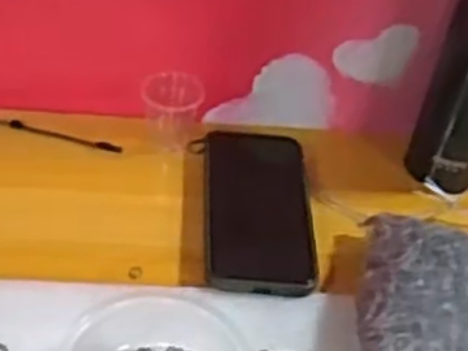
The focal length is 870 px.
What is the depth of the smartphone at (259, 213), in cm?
67.8
